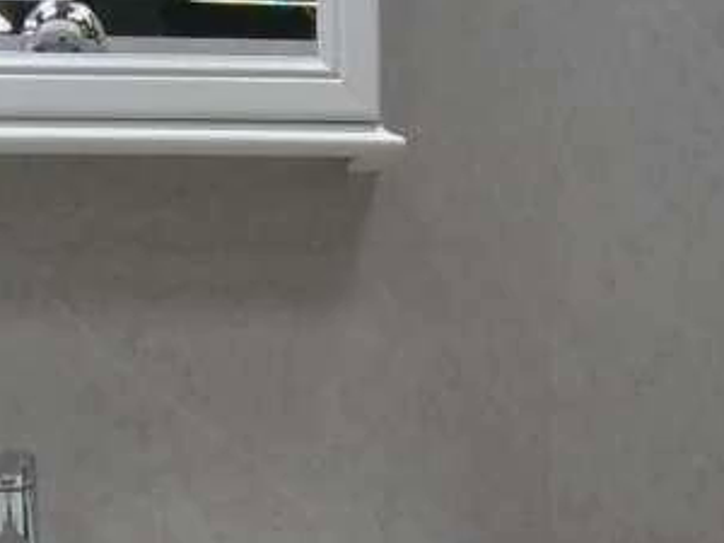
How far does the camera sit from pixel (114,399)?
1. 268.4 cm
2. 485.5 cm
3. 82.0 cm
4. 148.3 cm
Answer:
3
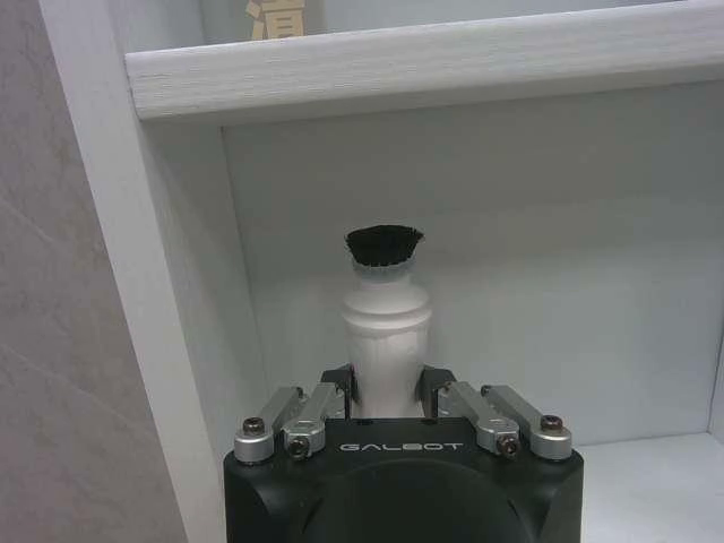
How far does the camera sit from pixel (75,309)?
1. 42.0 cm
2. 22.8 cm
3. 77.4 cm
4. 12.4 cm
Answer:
2
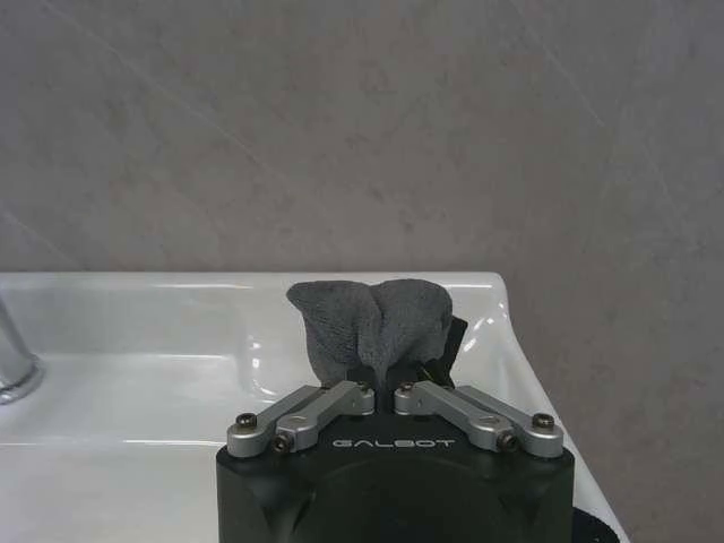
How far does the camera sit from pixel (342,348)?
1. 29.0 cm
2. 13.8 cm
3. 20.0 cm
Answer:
3
